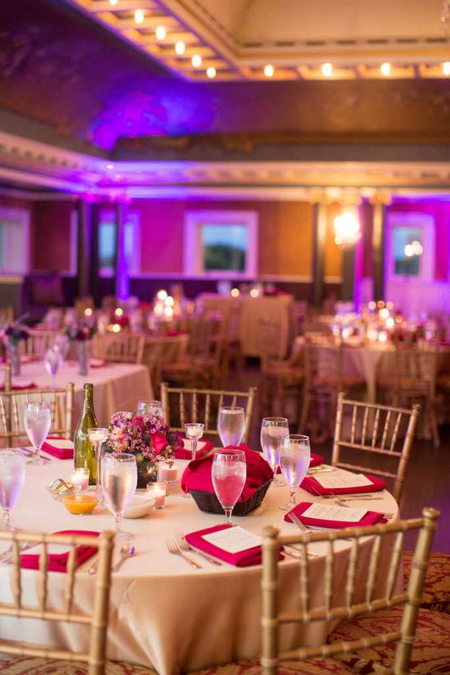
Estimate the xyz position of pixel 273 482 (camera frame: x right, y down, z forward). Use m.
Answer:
(0.16, 0.47, 2.30)

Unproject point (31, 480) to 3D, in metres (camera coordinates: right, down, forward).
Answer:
(-0.61, 0.45, 2.24)

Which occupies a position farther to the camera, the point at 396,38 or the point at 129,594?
the point at 396,38

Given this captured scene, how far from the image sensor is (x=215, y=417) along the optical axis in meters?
6.96

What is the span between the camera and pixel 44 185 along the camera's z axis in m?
12.6

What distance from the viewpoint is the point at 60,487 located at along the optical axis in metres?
2.10

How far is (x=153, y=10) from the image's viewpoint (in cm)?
679

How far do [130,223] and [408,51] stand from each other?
888cm

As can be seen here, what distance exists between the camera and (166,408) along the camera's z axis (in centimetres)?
318

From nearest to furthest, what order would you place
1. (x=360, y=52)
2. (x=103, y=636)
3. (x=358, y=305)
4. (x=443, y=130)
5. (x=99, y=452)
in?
1. (x=103, y=636)
2. (x=99, y=452)
3. (x=360, y=52)
4. (x=443, y=130)
5. (x=358, y=305)

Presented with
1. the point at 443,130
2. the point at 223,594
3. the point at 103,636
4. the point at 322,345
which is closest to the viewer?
the point at 103,636

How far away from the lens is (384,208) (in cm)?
1291

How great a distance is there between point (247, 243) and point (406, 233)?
3.37m

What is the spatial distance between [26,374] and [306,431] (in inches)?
121

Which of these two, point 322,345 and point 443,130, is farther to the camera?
point 443,130

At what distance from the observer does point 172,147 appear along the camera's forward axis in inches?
487

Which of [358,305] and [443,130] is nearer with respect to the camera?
[443,130]

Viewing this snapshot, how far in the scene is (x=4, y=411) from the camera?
294cm

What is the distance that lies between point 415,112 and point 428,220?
4208 millimetres

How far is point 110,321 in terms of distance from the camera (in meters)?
8.05

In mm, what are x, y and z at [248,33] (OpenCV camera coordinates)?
(260, -3423, 8000)

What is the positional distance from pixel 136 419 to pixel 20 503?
0.41 meters

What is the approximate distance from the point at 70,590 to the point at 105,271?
1481 cm
